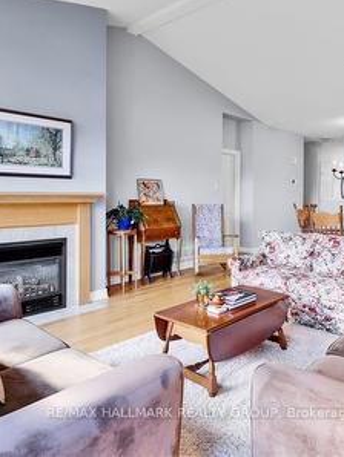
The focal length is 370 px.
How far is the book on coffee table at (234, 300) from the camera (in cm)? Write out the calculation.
Edges: (206, 310), (256, 294)
Actual size ~ 36.3 cm
Apparent size = sqrt((256 - 206)**2 + (310 - 294)**2) = 52 px
Depth = focal length * actual size / apparent size = 370 * 36.3 / 52 = 258.3 cm
